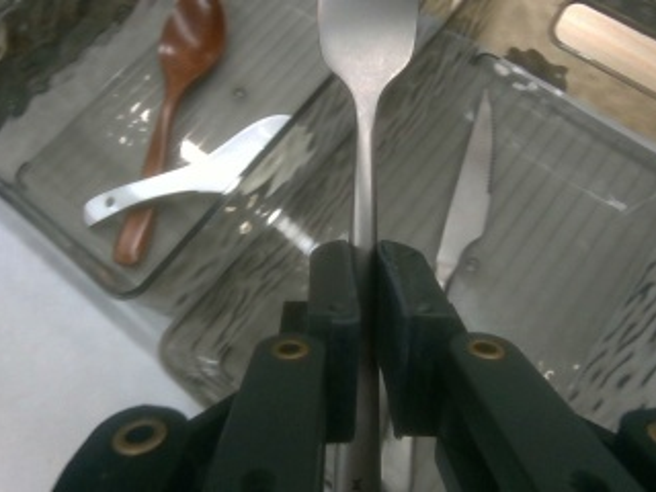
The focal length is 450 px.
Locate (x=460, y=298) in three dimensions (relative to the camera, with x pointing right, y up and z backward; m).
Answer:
(0.071, -0.028, -0.239)

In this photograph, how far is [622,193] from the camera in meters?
0.257

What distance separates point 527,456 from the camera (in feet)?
0.156

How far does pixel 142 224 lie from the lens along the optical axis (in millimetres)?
245

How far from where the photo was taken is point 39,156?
0.888 ft

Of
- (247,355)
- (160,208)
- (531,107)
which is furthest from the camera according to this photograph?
(531,107)

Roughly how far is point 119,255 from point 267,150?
0.114 m

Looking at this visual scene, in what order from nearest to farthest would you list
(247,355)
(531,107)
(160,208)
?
(247,355)
(160,208)
(531,107)

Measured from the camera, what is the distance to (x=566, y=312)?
237mm

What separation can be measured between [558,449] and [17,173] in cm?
31.4

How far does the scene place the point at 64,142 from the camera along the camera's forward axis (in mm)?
273

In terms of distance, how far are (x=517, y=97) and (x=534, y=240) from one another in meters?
0.095

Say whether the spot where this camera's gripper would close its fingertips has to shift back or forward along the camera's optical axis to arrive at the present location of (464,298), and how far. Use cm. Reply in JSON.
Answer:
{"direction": "forward", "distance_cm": 12.6}

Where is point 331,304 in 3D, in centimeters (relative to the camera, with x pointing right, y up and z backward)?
(0.0, -0.9, -7.1)

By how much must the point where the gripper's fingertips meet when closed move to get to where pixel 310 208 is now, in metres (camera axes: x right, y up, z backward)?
(-0.017, 0.028, -0.139)

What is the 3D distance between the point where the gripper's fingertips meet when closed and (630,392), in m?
0.140

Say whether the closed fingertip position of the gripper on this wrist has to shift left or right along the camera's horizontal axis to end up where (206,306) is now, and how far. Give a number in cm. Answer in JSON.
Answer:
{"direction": "left", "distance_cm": 5.4}

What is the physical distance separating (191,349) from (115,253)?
9.6 cm

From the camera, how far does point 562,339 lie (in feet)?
0.762

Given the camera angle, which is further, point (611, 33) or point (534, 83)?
point (534, 83)

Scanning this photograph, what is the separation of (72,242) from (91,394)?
86 mm

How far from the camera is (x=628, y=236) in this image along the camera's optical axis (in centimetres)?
24.9

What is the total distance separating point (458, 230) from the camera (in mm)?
248

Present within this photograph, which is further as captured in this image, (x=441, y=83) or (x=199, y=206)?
(x=441, y=83)

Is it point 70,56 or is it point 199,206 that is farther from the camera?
point 70,56

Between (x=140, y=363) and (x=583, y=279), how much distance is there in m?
0.241

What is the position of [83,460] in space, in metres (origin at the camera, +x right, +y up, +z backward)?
(-0.028, -0.024, -0.050)
